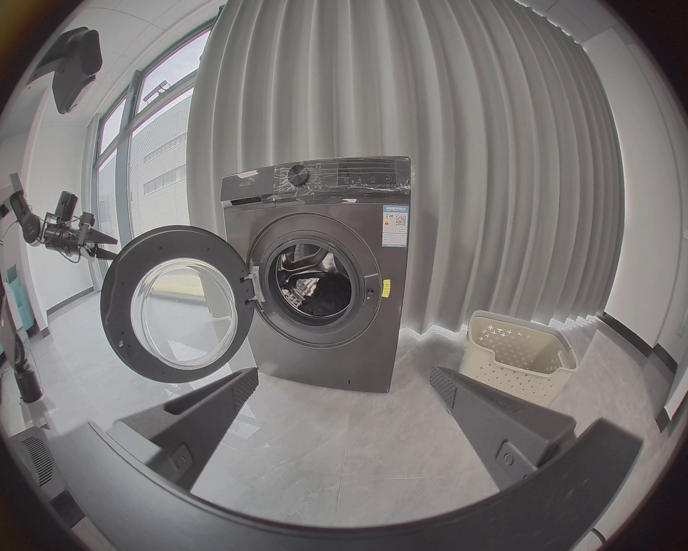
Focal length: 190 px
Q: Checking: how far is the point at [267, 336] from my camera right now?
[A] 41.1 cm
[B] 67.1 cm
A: B
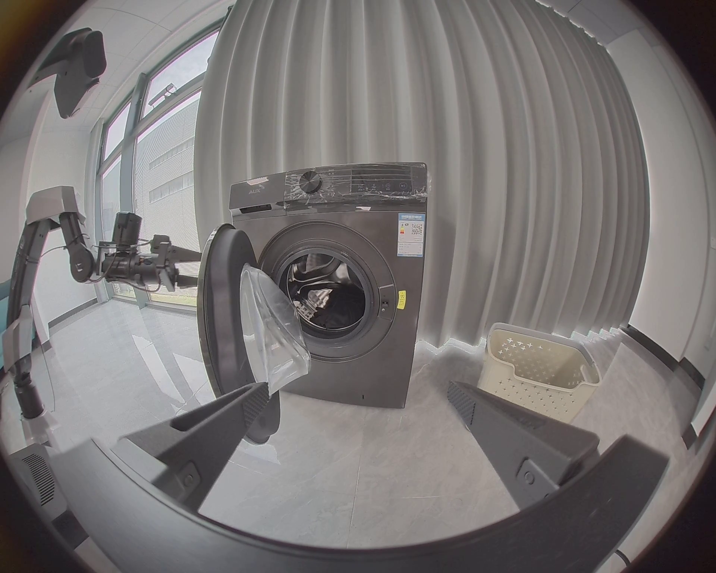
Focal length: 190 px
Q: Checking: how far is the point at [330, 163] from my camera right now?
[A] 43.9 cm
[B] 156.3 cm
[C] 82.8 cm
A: C
